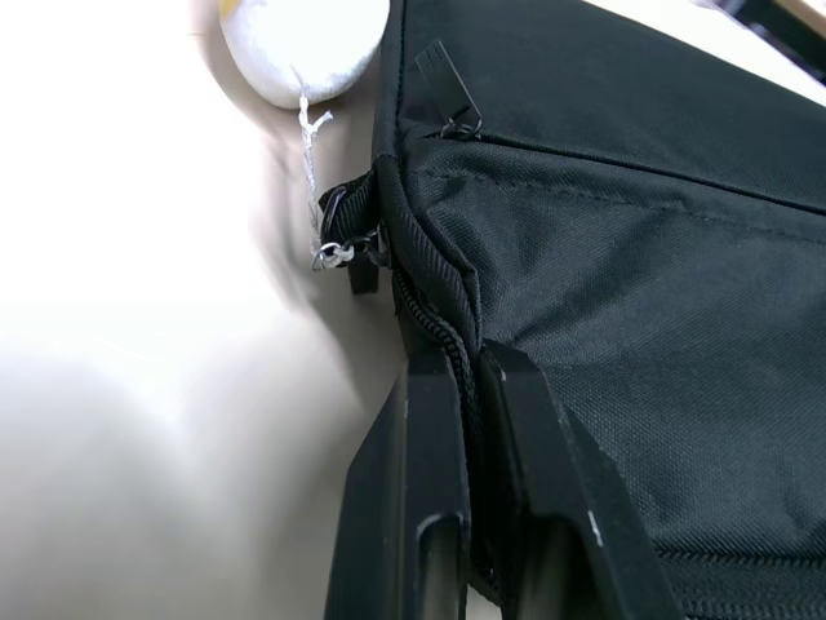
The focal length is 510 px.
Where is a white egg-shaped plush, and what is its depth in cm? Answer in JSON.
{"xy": [293, 48], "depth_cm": 15.4}
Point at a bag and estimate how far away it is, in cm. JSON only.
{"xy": [624, 229], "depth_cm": 13.2}
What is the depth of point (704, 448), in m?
0.107
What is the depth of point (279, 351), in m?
0.121
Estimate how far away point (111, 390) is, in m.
0.104
